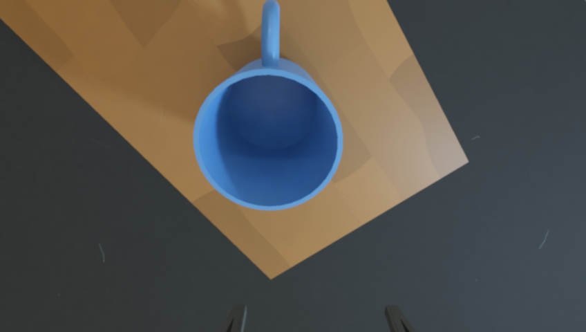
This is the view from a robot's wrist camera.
### sideways move needed to align with the mug? Tell me briefly.
About 3.4 cm to the left.

### How far past the fingertips, in the pointing direction, is the mug? Tell me briefly.
Looks like 16.7 cm.

### Find the gripper displacement, left-right and up-down in the camera view, that aligns it with the surface at 136,12. Tell me briefly.
Shift 13.6 cm to the left and 13.4 cm up.

